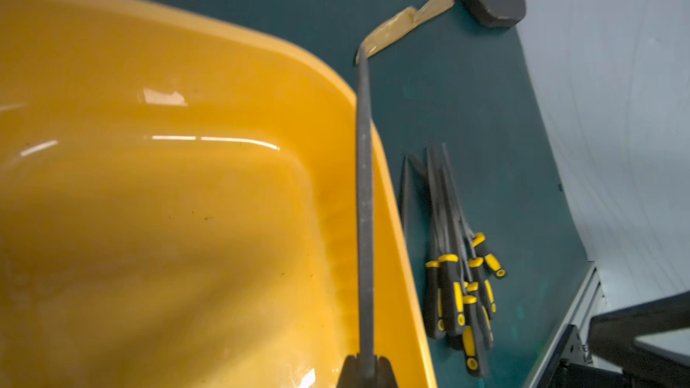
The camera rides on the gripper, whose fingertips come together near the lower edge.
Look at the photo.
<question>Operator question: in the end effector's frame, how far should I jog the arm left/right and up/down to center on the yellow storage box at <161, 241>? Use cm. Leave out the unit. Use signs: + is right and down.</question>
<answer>[-9.9, -2.6]</answer>
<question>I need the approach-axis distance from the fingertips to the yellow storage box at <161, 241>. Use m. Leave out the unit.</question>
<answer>0.045</answer>
